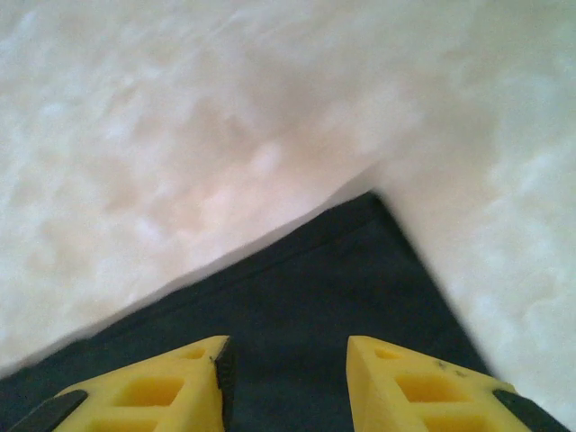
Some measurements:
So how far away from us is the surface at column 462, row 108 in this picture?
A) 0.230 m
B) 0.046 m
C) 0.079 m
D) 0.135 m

D

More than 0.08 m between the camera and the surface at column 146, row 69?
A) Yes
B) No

A

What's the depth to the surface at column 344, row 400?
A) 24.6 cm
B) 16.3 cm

B

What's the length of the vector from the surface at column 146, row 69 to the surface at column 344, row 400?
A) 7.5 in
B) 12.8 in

A

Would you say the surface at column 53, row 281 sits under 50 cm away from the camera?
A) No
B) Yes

B

